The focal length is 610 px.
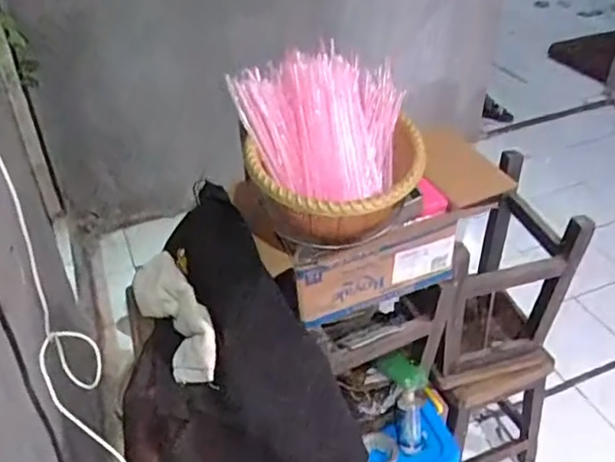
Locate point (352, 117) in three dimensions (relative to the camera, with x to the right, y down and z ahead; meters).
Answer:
(0.066, -0.169, 0.900)

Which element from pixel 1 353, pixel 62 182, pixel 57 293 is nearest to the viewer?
pixel 1 353

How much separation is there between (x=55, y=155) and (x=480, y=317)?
167.3cm

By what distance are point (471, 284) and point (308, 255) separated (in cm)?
42.4

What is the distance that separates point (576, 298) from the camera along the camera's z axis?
2263mm

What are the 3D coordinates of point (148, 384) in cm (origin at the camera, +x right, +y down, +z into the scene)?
(-26.0, 25.0, 98.8)

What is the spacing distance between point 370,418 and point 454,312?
0.30 m

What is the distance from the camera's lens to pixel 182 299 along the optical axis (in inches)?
39.65

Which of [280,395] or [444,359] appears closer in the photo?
[280,395]

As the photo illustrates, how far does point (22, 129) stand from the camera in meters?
1.99

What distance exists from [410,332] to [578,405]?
940 millimetres

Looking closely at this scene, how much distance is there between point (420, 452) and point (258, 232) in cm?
72.5

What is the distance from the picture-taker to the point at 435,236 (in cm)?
108.5

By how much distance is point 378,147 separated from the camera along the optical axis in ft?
2.98

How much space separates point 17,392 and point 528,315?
3.511 ft

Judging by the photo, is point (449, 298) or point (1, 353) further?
point (449, 298)

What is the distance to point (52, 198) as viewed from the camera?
7.010 ft

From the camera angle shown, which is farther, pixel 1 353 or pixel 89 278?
pixel 89 278

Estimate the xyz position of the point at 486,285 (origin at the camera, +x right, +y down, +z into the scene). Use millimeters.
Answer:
(374, 114, 1269)

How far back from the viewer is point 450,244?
1.11 meters

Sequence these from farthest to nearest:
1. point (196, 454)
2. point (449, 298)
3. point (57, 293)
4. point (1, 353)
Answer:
point (57, 293) > point (449, 298) > point (196, 454) > point (1, 353)

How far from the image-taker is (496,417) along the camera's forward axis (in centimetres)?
181.6

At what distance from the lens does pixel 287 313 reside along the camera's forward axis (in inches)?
41.00
